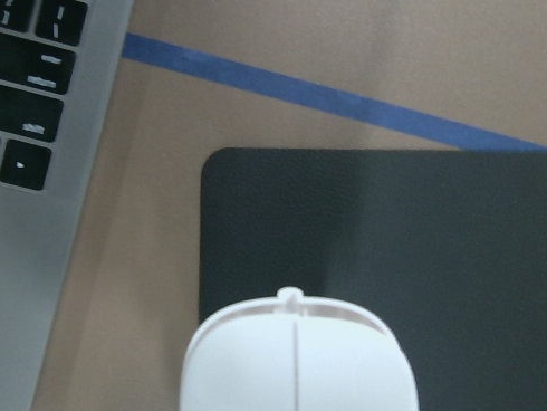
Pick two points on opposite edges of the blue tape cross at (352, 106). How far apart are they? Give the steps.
Actual span ≈ 16.2 cm
Edge pixels: (125, 44), (514, 150)
Apparent span = √((514 - 125)² + (150 - 44)²) = 403 px
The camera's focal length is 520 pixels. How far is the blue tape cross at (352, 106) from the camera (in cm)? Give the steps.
Depth = focal length × actual span / apparent span = 520 × 16.2 / 403 = 20.9 cm
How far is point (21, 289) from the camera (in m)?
0.20
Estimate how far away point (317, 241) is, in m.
0.21
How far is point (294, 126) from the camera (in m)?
0.21
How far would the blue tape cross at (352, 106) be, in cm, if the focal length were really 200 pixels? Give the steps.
Depth = focal length × actual span / apparent span = 200 × 16.2 / 403 = 8.0 cm
